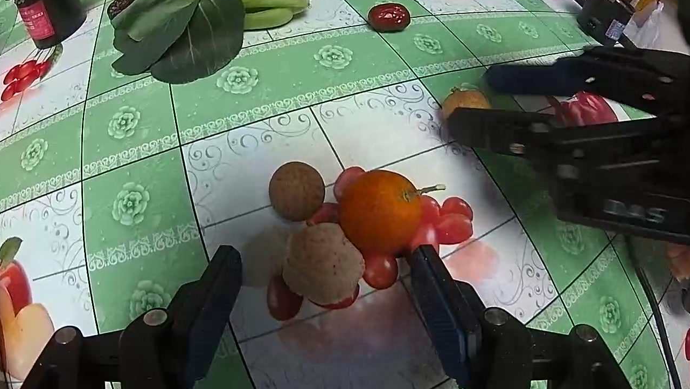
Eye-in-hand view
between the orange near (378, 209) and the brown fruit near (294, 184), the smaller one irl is the brown fruit.
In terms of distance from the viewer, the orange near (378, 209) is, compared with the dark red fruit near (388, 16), closer.
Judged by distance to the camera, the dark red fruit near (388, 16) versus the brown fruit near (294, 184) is farther.
